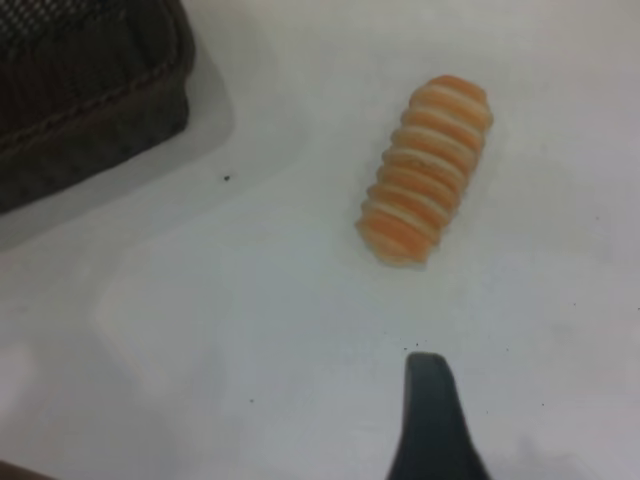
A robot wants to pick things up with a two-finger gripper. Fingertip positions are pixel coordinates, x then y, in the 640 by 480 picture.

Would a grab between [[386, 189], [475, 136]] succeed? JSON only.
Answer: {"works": false, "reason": "too_narrow"}

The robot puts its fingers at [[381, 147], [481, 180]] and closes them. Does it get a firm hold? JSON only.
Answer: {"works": true}

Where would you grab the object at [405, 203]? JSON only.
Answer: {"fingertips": [[372, 155], [481, 193]]}

